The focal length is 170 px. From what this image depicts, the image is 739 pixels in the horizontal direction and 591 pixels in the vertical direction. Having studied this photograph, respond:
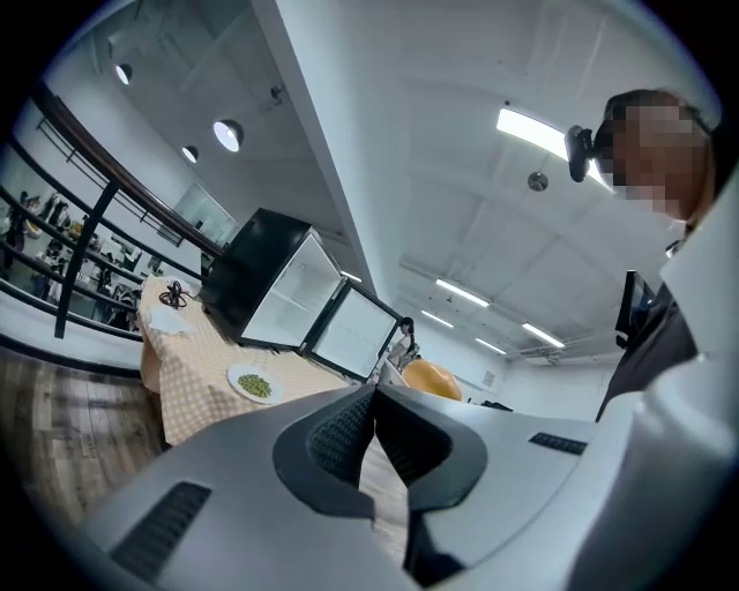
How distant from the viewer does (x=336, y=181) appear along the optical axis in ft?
5.23

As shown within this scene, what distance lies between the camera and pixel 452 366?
577.6 centimetres

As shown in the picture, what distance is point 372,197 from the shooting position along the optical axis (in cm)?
225.6

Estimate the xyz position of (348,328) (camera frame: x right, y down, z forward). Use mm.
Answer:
(-132, 168, 936)

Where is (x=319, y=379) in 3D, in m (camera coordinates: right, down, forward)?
(-0.235, 0.361, 0.714)

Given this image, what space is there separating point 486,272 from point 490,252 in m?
0.69

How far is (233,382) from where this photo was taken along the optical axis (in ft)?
1.05

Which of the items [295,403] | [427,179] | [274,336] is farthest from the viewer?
[427,179]

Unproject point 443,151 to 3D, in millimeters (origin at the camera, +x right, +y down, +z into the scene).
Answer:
(1030, -2109, 1976)

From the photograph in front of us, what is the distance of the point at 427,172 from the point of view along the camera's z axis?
2.42 meters

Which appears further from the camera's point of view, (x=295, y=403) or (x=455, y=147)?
(x=455, y=147)

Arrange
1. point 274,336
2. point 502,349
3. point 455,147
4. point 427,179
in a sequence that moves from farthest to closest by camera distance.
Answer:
1. point 502,349
2. point 427,179
3. point 455,147
4. point 274,336

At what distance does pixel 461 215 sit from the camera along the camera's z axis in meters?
2.83

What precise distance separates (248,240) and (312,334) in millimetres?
530

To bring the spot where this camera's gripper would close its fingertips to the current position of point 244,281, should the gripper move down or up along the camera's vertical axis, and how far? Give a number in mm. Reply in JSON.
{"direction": "up", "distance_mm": 113}

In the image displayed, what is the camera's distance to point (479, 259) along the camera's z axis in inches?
136.99

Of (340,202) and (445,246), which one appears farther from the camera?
(445,246)

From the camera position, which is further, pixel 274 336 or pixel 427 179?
pixel 427 179

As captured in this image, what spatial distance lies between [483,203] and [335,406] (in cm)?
338.0

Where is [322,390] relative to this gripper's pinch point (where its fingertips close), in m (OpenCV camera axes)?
(-0.202, 0.310, 0.510)

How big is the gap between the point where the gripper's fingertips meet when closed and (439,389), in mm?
158

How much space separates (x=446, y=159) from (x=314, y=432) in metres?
3.12

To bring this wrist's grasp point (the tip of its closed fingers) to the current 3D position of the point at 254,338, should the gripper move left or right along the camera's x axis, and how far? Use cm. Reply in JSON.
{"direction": "left", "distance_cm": 43.5}

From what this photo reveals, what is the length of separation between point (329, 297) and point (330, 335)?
0.663 feet

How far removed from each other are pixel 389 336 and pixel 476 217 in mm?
2942

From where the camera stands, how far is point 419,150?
212.6cm

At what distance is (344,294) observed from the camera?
917mm
